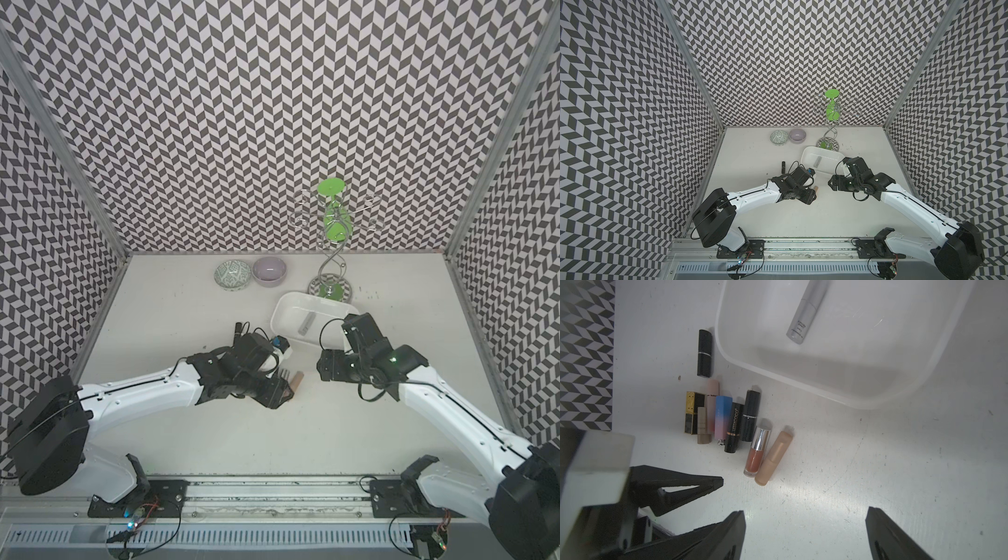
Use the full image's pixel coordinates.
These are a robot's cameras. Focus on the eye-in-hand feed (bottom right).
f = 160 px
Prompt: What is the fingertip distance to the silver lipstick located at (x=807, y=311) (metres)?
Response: 0.221

